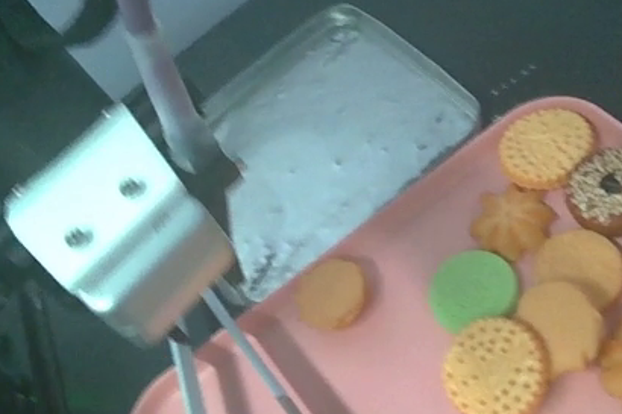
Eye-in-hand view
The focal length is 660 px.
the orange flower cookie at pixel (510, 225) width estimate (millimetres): 35
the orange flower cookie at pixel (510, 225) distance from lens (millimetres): 314
